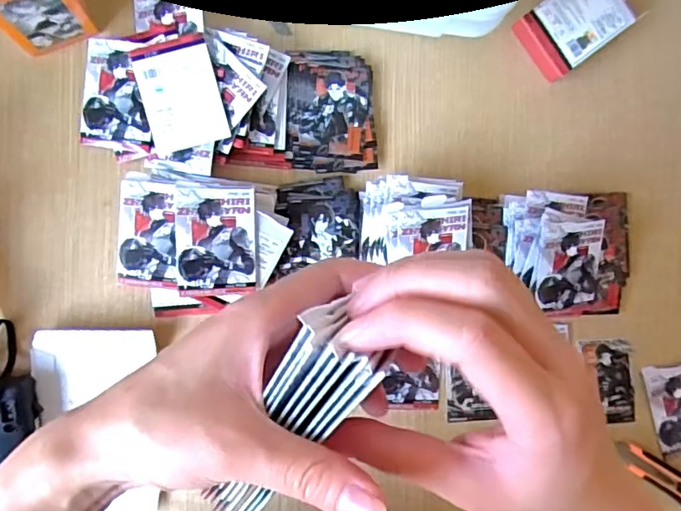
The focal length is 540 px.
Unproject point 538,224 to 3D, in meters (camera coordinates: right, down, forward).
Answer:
(0.210, -0.033, 0.576)

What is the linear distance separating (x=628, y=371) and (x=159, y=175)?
57.0 centimetres

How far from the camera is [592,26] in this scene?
60.6 centimetres

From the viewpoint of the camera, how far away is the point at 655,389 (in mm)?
634

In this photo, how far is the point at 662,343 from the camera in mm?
648

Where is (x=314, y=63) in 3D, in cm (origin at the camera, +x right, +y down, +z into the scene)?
(-2.8, -20.6, 58.4)

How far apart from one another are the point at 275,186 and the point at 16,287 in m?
0.283

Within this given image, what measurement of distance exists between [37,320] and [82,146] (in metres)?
0.182

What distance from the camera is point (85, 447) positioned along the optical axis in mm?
202

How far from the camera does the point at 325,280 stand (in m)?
0.242

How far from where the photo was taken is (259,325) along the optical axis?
21.9 centimetres

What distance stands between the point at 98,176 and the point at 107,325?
15.2 cm

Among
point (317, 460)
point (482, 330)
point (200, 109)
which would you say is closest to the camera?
point (482, 330)

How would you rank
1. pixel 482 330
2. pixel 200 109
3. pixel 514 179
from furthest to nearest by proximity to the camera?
pixel 514 179, pixel 200 109, pixel 482 330

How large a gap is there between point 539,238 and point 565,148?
13.5 cm

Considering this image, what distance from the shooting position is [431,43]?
24.01 inches

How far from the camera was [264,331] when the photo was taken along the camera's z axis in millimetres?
219

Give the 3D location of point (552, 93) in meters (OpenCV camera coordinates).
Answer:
(0.246, -0.188, 0.633)

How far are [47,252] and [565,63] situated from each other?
592 millimetres

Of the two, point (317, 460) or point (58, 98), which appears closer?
point (317, 460)

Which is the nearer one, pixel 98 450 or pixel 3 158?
pixel 98 450

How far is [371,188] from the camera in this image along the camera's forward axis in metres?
0.569

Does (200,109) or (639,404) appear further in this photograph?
(639,404)
